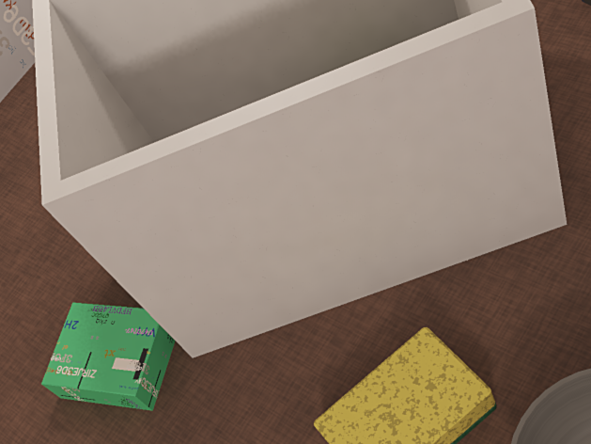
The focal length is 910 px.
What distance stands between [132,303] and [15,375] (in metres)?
0.116

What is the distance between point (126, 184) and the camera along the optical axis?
1.752 ft

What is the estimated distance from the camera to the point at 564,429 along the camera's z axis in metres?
0.567

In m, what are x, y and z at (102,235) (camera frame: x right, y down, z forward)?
(-0.121, 0.009, 0.566)

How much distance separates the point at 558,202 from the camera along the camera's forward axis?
2.102ft

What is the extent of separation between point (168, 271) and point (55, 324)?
0.675ft

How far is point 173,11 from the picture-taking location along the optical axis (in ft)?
2.214

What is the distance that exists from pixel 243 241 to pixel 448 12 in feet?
0.895

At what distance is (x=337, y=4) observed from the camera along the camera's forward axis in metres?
0.702

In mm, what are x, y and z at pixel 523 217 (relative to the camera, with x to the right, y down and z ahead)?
(162, -3, 647)

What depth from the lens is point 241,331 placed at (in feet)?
2.263

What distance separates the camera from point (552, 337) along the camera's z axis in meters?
0.622

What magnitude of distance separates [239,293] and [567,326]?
229mm

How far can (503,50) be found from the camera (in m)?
0.512

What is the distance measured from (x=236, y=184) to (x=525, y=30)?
18.9 cm

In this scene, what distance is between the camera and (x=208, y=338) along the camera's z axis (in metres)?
0.687

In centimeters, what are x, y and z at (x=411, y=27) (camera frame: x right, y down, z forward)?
(9.3, -15.7, 73.7)

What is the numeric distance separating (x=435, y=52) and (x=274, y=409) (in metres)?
0.294
